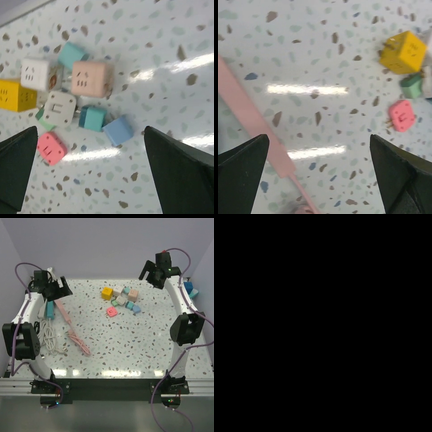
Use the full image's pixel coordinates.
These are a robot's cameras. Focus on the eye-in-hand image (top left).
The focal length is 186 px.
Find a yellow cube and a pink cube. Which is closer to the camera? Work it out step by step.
Yellow cube: at (15, 94), depth ≈ 34.7 cm
Pink cube: at (51, 148), depth ≈ 39.3 cm
Depths: 34.7 < 39.3
Closer to the camera: yellow cube
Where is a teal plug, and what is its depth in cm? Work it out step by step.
Location: (92, 118)
Edges: (80, 115), (103, 121)
Size in the image = √((103 − 80)² + (121 − 115)²) = 24 px
Physical size ≈ 4.6 cm
Depth = focal length × physical size ÷ size in the image = 186 × 4.6 ÷ 24 = 35.6 cm
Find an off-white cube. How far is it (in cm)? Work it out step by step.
Location: (60, 108)
Edges: (44, 105), (73, 114)
Size in the image = √((73 − 44)² + (114 − 105)²) = 30 px
Physical size ≈ 5.7 cm
Depth = focal length × physical size ÷ size in the image = 186 × 5.7 ÷ 30 = 35.3 cm
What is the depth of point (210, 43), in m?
0.279
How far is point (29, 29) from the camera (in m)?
0.381
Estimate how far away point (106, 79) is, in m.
0.292
